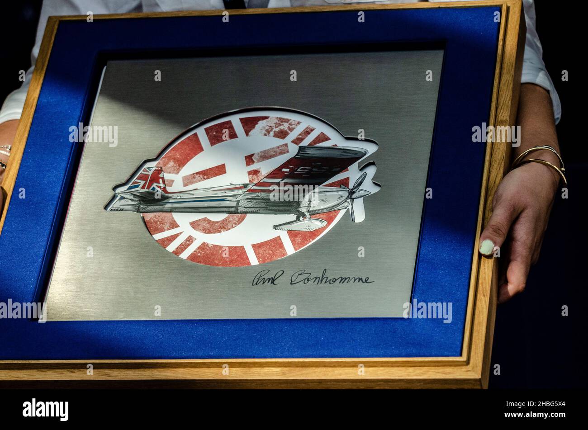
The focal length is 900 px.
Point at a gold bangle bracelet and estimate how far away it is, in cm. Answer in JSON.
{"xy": [538, 149], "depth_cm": 114.1}
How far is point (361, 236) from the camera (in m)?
1.020
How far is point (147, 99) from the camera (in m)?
1.165
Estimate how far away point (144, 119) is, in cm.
115.2
